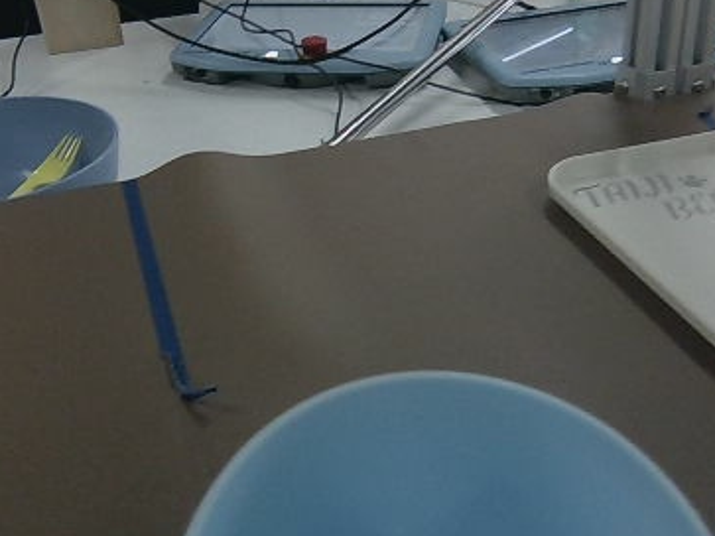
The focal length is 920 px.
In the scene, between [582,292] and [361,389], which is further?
[582,292]

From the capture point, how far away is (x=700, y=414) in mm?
392

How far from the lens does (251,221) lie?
54.1cm

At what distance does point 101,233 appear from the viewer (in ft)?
1.762

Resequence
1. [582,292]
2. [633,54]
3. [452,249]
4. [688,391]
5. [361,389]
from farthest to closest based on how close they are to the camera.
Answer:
[633,54], [452,249], [582,292], [688,391], [361,389]

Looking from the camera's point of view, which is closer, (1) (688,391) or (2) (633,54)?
(1) (688,391)

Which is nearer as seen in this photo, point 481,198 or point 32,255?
point 32,255

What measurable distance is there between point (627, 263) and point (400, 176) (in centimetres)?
16.2

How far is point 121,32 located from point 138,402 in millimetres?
811

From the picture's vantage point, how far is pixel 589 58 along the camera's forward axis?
3.105 ft

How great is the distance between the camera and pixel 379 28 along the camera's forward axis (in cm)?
104.1

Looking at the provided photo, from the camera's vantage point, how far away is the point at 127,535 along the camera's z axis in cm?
35.0

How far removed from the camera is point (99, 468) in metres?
0.379

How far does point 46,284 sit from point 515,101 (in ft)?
1.842

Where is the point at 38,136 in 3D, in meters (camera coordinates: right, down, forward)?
(-0.258, -0.106, 0.740)

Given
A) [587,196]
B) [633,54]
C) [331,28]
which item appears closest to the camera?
[587,196]

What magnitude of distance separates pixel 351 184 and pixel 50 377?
0.749ft

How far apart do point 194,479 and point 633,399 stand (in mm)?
191

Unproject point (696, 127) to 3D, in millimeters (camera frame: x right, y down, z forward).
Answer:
(230, -96, 618)

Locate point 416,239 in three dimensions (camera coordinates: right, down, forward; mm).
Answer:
(33, -16, 518)

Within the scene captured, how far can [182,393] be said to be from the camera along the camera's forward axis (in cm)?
41.6

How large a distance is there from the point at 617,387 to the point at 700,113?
0.305 meters

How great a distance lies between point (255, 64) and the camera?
0.974 m
